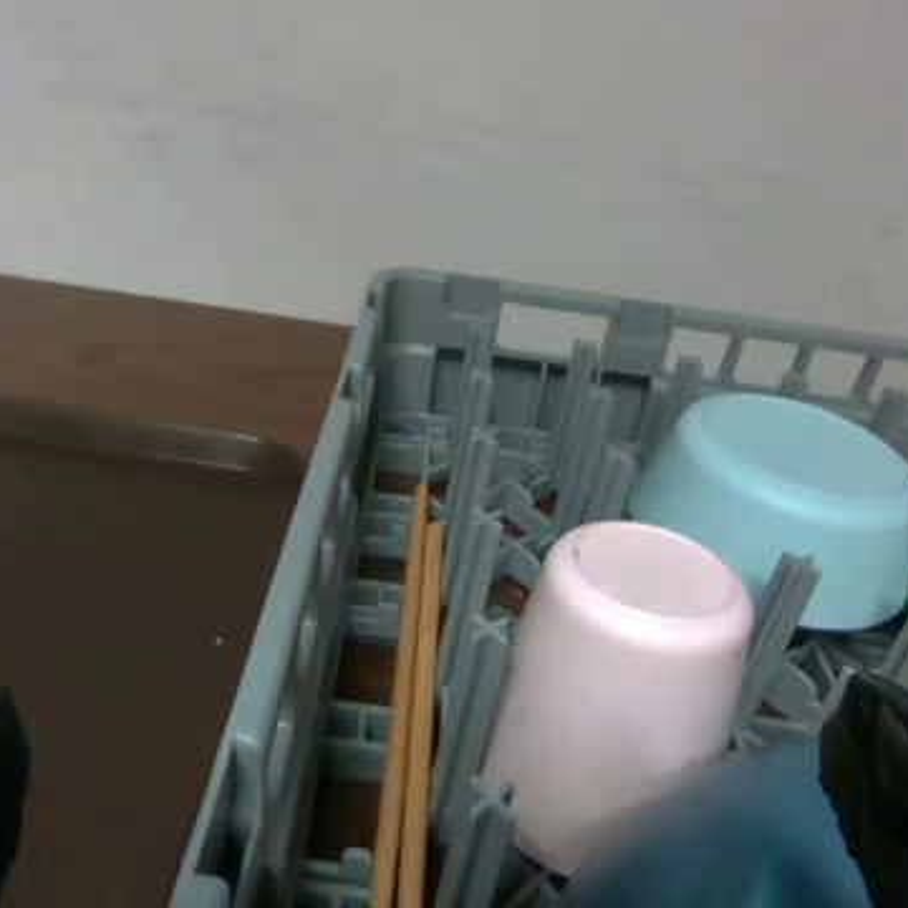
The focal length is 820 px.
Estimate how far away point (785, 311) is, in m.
0.593
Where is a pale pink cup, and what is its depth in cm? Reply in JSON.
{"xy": [611, 727], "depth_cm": 21.1}
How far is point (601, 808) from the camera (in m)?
0.219
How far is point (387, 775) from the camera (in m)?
0.261
